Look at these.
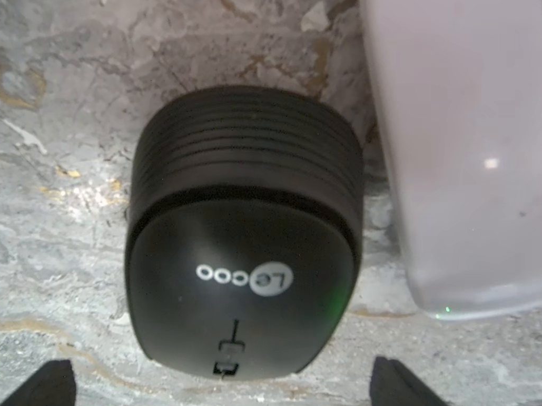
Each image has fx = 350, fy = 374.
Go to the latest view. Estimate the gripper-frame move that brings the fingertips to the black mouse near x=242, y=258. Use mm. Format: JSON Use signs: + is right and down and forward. {"right_mm": 3, "down_mm": -40, "forward_mm": -3}
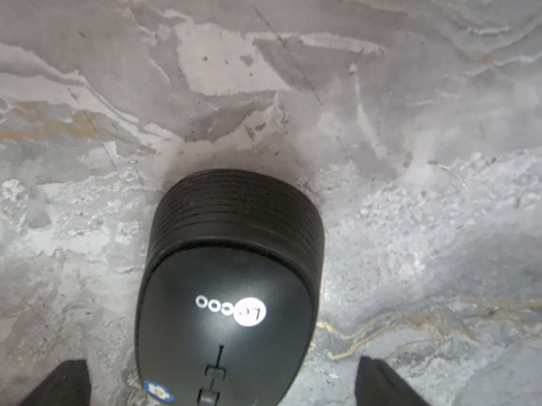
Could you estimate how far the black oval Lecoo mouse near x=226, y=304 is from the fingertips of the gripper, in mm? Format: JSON {"value_mm": 18}
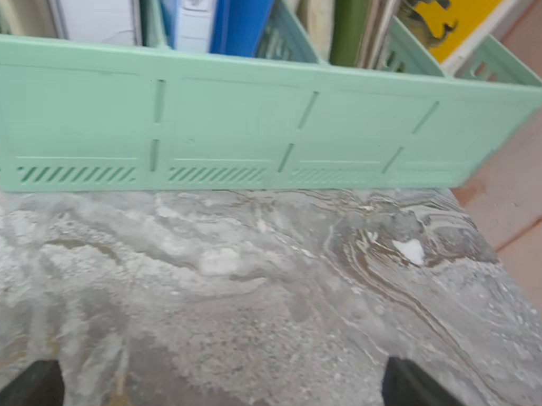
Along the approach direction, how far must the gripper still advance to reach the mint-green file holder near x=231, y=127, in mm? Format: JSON {"value_mm": 116}
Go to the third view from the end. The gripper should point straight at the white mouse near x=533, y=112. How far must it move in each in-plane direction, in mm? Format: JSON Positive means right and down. {"right_mm": 54, "down_mm": -69}
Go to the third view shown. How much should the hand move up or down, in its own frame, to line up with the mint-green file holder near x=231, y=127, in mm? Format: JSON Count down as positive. {"down_mm": -26}
